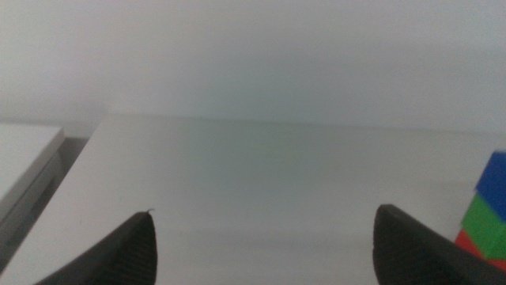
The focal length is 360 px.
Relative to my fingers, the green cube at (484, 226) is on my right.
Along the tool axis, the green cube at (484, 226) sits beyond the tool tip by 0.188 m.
